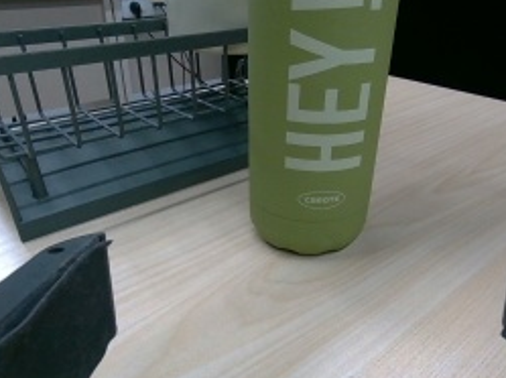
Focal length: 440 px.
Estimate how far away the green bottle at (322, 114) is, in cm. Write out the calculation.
Physical span ≈ 6.5 cm
Edges: (248, 114), (381, 114)
Span in pixels = 381 - 248 = 133 px
Depth = focal length · physical span / span in pixels = 440 · 6.5 / 133 = 21.5 cm
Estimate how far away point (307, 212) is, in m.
0.231
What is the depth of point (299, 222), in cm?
23.5
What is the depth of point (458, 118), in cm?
47.3
